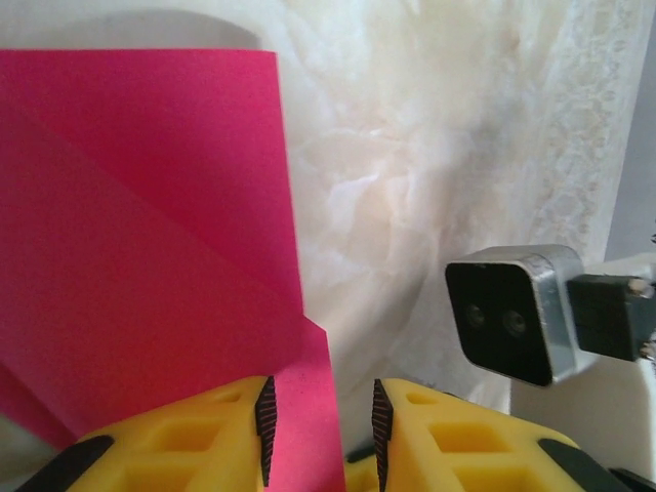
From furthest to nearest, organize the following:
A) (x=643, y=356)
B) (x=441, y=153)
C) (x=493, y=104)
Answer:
(x=493, y=104) → (x=441, y=153) → (x=643, y=356)

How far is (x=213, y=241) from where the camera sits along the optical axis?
0.257 ft

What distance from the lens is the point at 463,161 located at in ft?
0.52

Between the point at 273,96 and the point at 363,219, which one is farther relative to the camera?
the point at 363,219

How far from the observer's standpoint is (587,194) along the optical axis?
0.35m

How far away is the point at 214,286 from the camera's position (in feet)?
0.26

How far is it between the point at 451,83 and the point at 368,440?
13.0cm

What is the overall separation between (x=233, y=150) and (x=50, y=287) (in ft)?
0.13

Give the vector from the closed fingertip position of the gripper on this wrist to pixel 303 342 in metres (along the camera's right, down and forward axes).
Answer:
(-0.005, -0.011, 0.007)

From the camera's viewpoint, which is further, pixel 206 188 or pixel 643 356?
pixel 643 356

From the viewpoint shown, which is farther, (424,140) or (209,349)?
(424,140)

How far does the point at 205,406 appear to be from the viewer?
0.07m

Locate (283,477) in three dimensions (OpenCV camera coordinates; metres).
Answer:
(-0.010, 0.059, 0.104)

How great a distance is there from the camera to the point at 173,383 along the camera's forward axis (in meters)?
0.08

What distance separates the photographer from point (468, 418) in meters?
0.07

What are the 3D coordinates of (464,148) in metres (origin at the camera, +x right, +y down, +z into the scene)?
(0.056, -0.040, 0.157)

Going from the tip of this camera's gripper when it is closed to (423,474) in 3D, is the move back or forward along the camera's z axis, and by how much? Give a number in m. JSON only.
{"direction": "back", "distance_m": 0.037}

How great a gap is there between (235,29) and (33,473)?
85mm

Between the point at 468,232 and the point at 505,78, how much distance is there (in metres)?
0.07

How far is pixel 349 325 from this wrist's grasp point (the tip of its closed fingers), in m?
0.03

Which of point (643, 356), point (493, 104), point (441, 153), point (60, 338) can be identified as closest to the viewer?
point (60, 338)

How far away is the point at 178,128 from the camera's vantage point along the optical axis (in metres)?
0.07

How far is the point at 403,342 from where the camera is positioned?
0.492ft

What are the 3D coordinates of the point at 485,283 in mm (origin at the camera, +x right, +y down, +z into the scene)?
(56, 11, 136)

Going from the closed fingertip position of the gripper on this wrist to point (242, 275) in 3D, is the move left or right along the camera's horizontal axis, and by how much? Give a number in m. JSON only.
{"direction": "left", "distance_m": 0.017}

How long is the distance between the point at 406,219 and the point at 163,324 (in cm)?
8.7

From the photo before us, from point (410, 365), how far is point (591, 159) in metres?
0.28
